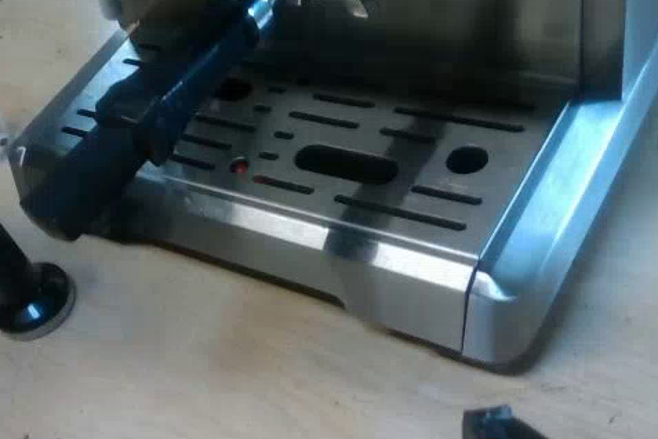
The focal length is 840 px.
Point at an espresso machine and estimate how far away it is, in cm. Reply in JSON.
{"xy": [395, 134], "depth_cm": 42.1}
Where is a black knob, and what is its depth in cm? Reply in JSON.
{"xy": [33, 296], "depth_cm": 47.9}
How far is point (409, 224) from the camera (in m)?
0.381
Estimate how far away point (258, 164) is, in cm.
43.6
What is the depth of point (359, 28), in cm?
45.1
